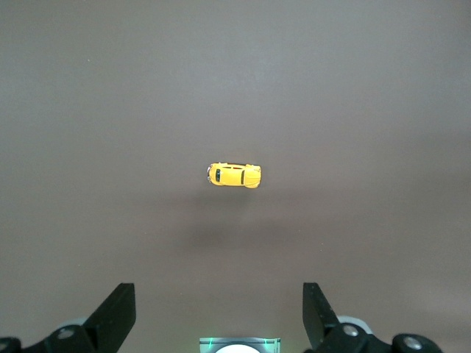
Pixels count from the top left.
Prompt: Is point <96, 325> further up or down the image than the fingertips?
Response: Down

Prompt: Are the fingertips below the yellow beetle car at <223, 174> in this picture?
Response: Yes

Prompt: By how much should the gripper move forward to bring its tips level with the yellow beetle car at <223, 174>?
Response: Roughly 0.410 m

